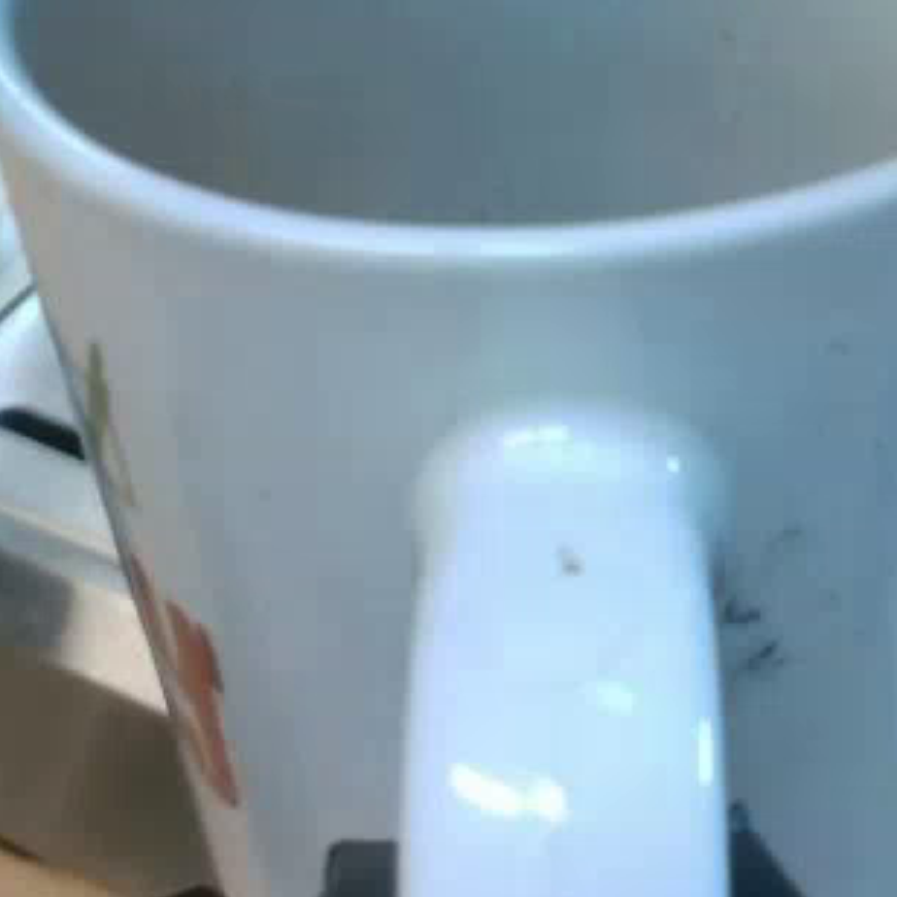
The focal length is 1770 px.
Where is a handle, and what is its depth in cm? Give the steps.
Location: (566, 880)
Endpoints: (403, 818), (723, 818)
Size in the image = 723 - 403 = 320 px
Real size ≈ 1.7 cm
Distance = focal length × real size / size in the image = 1770 × 1.7 / 320 = 9.4 cm
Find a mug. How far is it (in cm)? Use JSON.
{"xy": [566, 240], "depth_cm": 10.6}
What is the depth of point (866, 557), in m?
0.129
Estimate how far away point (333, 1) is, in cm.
16.5
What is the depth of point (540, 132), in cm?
17.7
